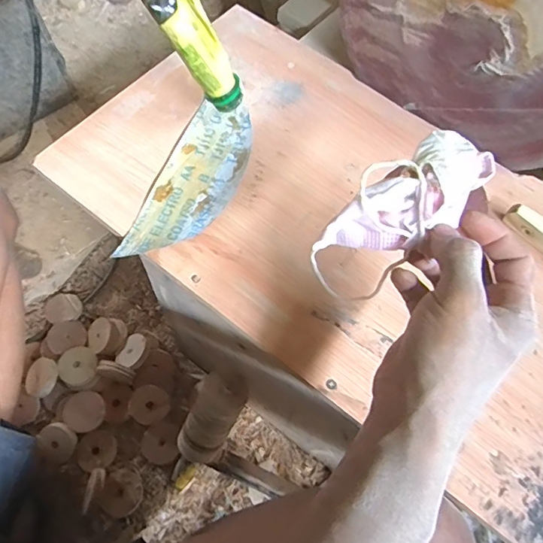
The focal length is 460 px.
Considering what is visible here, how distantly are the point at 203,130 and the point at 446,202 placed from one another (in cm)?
26.7

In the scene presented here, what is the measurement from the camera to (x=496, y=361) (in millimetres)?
230

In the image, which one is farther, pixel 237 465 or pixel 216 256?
pixel 237 465

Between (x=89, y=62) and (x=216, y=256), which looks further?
(x=89, y=62)

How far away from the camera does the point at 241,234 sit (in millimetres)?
399

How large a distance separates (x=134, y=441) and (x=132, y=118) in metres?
0.407

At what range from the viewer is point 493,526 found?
309mm

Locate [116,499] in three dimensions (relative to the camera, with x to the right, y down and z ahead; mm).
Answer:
(-191, 283, 567)

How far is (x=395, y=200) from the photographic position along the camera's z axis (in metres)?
0.266

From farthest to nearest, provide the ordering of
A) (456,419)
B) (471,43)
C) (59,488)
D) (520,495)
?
1. (59,488)
2. (471,43)
3. (520,495)
4. (456,419)

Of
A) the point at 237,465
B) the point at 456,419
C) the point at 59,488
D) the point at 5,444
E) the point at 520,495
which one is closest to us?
the point at 456,419

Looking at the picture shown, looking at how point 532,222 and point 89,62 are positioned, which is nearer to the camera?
point 532,222

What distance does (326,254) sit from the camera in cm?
39.4

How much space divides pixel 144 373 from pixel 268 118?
38.6 cm

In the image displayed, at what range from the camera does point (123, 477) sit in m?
0.577

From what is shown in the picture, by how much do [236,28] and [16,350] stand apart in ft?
1.382

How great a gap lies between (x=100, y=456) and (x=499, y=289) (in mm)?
538

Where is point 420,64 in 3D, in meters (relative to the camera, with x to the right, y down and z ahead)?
(0.141, -0.197, 0.436)

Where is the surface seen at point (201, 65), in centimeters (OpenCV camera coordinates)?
(-5.4, -15.8, 35.3)

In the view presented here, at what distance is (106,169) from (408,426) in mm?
337

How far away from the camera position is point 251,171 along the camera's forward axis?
16.77 inches

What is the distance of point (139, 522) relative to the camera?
22.38 inches

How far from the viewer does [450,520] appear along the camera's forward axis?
282 millimetres
